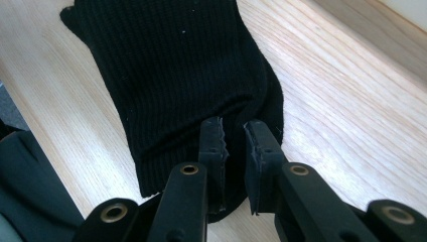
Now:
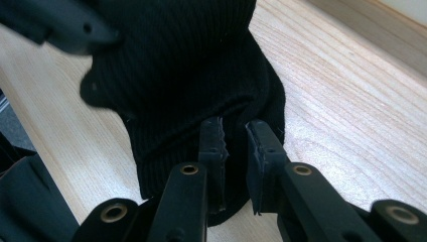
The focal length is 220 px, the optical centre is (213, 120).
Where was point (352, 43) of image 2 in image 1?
[319, 18]
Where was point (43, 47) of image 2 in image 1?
[30, 20]
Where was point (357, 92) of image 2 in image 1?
[320, 63]
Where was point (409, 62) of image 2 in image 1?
[367, 36]
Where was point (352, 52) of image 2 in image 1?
[319, 27]
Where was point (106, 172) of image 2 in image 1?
[89, 137]
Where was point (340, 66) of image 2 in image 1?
[307, 39]
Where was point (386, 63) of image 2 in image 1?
[347, 36]
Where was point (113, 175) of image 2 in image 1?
[95, 140]
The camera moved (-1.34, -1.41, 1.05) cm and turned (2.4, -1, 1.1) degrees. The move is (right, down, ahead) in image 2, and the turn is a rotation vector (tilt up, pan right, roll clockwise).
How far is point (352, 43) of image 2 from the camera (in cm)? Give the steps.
In image 1: (319, 18)
Lens distortion: small
With the camera's turn undone = (319, 18) rotated by (-2.4, 1, -1.1) degrees = (320, 26)
Disparity in x = 320 − 352 = -32 px
Pixels from centre = 320 − 213 = 107 px
Depth = (focal length × move right − pixels from centre × move ahead) / disparity = (220 × (-1.34) − 107 × 1.05) / (-32) = (-294.8 − 112.35) / (-32) = -407.15 / (-32) = 12.7 cm
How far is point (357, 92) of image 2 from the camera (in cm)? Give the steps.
In image 1: (320, 63)
Lens distortion: small
With the camera's turn undone = (320, 63) rotated by (-2.4, 1, -1.1) degrees = (323, 70)
Disparity in x = 323 − 357 = -34 px
Pixels from centre = 323 − 213 = 110 px
Depth = (focal length × move right − pixels from centre × move ahead) / disparity = (220 × (-1.34) − 110 × 1.05) / (-34) = (-294.8 − 115.5) / (-34) = -410.3 / (-34) = 12.1 cm
